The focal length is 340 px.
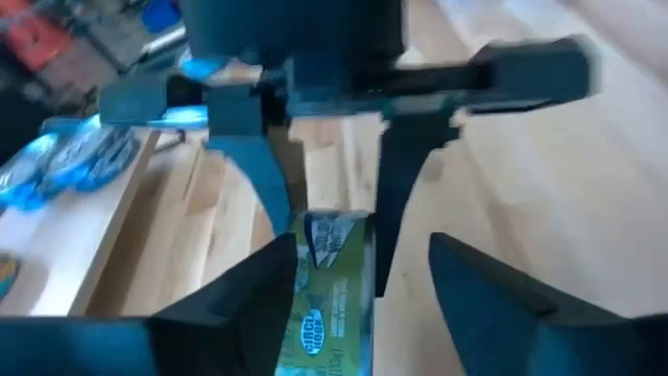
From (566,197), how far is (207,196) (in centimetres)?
29.8

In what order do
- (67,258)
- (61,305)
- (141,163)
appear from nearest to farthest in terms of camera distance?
(61,305)
(67,258)
(141,163)

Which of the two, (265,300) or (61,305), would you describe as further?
(61,305)

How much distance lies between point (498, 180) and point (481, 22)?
0.662 feet

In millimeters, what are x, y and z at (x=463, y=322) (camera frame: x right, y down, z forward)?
(32, 33, 84)

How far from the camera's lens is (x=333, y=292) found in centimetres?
10.4

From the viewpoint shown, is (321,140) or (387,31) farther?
(321,140)

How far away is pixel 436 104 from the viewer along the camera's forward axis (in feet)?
0.389

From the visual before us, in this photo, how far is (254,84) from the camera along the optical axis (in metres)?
0.130

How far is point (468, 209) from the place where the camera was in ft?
0.724

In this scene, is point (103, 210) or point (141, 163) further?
point (141, 163)

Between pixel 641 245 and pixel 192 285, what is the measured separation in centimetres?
29.3

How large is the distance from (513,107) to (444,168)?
13.3 centimetres

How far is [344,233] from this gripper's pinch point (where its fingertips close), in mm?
12

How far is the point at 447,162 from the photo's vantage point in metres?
0.249

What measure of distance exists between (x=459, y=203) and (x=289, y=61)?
0.158 metres

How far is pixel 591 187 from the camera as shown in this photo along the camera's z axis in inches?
7.81

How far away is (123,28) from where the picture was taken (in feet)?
13.262

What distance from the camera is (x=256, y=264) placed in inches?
3.14

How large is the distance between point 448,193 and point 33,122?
3.687 m

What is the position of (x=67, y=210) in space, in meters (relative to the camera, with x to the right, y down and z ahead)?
(-0.268, 0.019, 0.333)

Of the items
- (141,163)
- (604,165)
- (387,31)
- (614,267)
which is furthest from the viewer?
(141,163)

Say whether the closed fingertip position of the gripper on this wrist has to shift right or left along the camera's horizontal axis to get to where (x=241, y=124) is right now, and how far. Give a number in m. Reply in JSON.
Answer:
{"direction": "left", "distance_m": 0.046}

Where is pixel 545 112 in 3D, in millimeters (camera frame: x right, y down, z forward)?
(151, -57, 242)

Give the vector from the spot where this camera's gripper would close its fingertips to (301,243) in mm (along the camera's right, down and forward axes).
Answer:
(-22, -1, 7)

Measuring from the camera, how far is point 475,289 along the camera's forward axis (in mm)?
78

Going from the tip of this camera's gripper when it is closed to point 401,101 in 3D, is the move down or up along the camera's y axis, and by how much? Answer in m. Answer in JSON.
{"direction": "up", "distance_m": 0.051}
